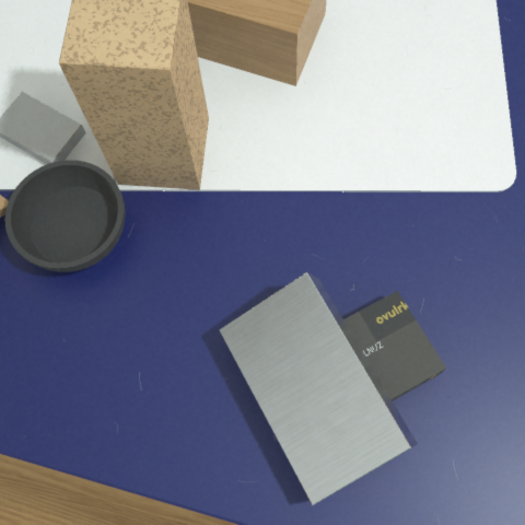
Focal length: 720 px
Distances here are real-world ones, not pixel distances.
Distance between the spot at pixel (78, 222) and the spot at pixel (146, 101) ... 15.0 centimetres
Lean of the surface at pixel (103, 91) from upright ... 0°
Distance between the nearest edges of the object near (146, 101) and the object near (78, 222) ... 0.4 centimetres
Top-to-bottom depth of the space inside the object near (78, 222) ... 2.5 centimetres
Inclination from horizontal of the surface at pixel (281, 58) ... 90°
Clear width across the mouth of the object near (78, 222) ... 8.2 centimetres
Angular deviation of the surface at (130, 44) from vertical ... 90°
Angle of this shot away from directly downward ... 20°
